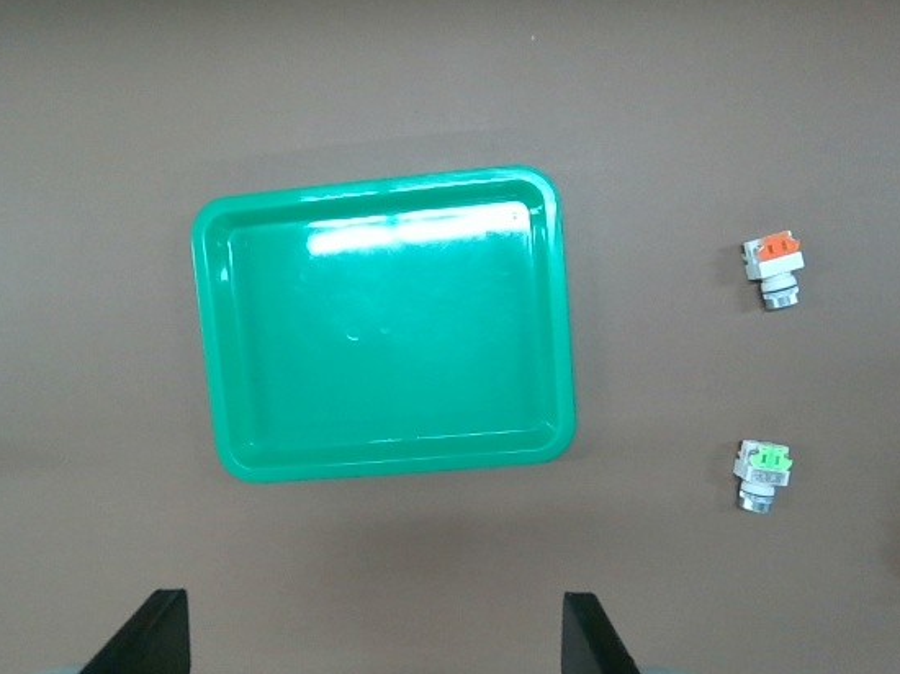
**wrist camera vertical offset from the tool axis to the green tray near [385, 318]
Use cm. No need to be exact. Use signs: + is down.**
-7

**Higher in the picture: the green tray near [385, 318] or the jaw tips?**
the green tray near [385, 318]

